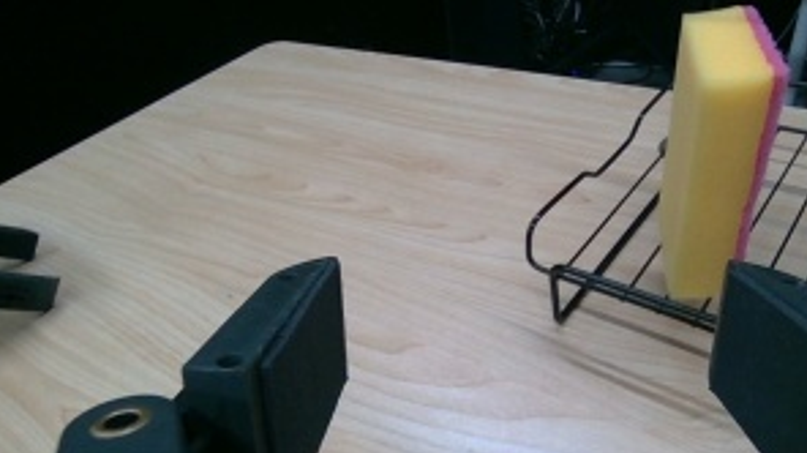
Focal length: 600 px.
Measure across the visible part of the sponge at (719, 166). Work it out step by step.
True span ~ 12.4 cm
Opposite edges: (703, 296), (739, 6)
Apparent span = sqrt((739 - 703)**2 + (296 - 6)**2) = 292 px
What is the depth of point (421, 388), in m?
0.305
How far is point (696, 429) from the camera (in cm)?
26.7
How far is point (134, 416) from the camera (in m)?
0.066
